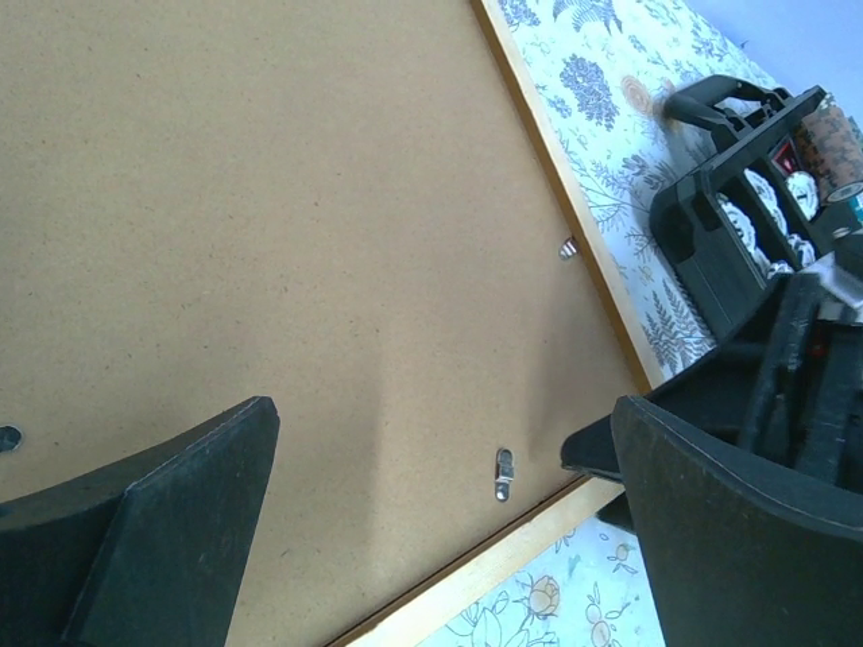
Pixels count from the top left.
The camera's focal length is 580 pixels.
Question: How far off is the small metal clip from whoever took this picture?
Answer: Maybe 26.9 cm.

